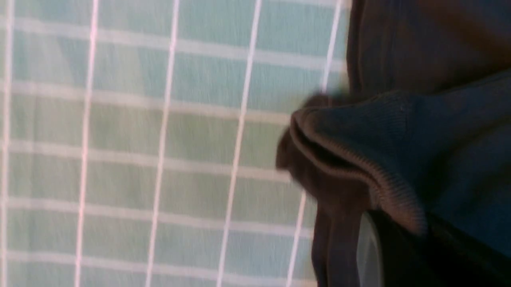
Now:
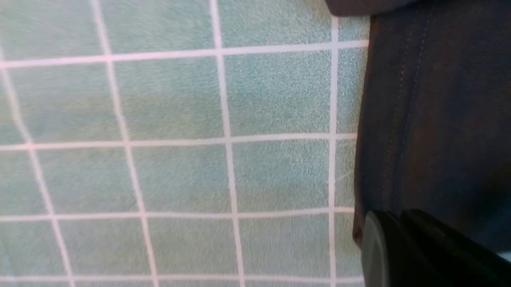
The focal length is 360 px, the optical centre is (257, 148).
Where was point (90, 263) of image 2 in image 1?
out of view
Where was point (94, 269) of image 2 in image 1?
out of view
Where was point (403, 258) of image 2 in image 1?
on the gripper
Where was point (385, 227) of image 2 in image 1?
on the gripper
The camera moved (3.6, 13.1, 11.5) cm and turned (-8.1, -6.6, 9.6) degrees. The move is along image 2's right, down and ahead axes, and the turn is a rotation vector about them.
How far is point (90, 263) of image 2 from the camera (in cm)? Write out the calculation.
Match in image 1: out of view, so can't triangulate
Depth by eye ≈ 19.8 cm
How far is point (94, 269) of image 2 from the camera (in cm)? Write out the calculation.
Match in image 1: out of view, so can't triangulate
Depth by eye ≈ 20.0 cm
